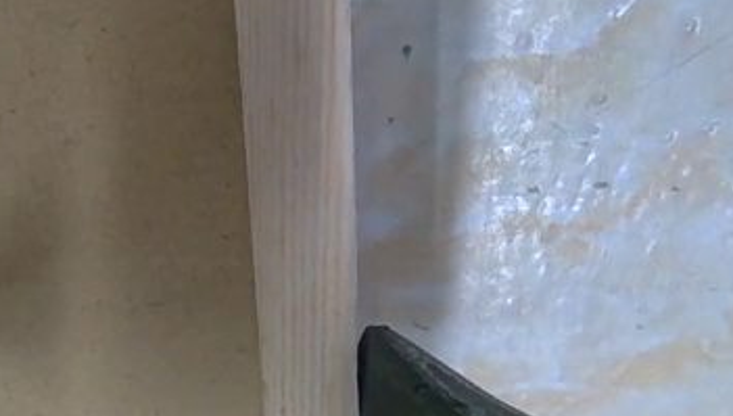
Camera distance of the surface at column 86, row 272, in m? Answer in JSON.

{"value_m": 0.156}

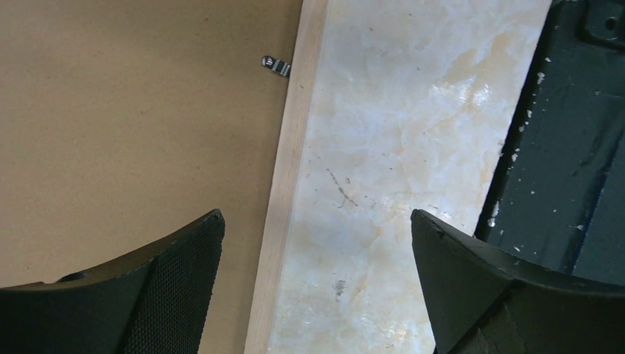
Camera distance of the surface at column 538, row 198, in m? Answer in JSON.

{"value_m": 0.212}

